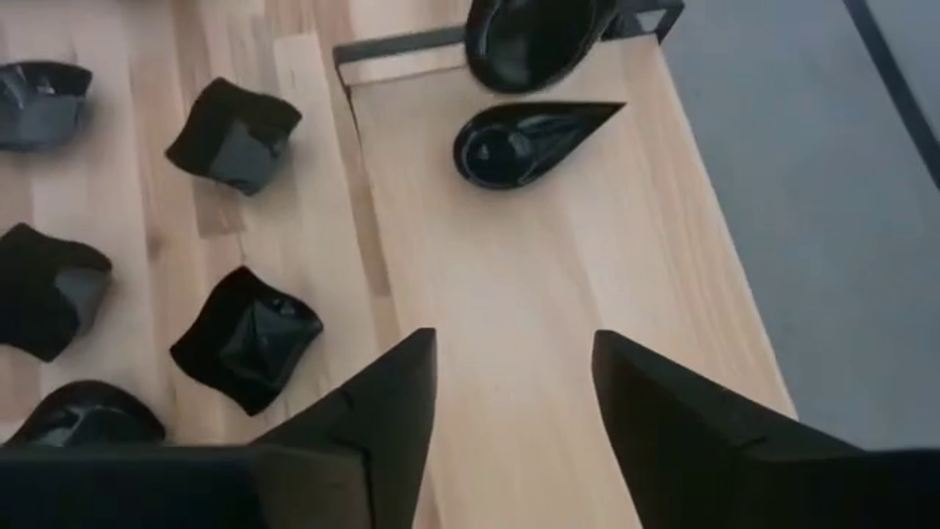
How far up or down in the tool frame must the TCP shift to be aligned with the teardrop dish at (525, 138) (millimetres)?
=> up by 30 mm
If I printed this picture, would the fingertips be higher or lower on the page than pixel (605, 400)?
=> higher
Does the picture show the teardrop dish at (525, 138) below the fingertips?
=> no
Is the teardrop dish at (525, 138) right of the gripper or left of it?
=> right
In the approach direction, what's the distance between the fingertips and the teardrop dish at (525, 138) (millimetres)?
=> roughly 176 mm
